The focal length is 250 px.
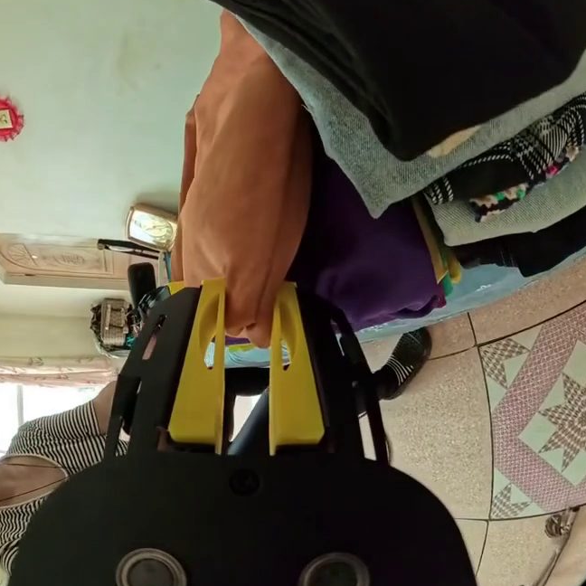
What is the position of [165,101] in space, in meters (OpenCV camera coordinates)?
(-0.556, -0.903, 0.879)

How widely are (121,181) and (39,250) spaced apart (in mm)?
1517

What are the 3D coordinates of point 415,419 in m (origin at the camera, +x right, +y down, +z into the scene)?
(0.563, 0.551, 1.000)

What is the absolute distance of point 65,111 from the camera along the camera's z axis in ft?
2.197

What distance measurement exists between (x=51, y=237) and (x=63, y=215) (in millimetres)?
537

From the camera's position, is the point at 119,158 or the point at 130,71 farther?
the point at 119,158

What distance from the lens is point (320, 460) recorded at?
5.1 cm

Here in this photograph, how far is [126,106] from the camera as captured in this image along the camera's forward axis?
81.3 cm

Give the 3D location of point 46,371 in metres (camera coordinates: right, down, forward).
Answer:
(-3.729, 1.278, 2.578)

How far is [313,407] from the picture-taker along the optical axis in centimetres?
6.9

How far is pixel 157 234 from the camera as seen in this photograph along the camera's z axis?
5.818 ft

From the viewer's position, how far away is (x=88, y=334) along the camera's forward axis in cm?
321.4

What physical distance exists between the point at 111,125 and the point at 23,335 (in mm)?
4013

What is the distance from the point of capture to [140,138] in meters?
1.023

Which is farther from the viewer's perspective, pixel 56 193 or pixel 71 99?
pixel 56 193

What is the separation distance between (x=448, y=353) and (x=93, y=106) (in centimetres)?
188.1

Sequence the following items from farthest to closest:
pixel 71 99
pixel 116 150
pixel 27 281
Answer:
pixel 27 281, pixel 116 150, pixel 71 99

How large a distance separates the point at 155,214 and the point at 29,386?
146.70 inches

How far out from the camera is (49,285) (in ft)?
7.075

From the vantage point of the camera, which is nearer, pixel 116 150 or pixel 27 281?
pixel 116 150

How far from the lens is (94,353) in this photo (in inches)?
125.97

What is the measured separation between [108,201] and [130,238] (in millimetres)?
418

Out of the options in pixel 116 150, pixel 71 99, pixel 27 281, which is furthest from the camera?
pixel 27 281
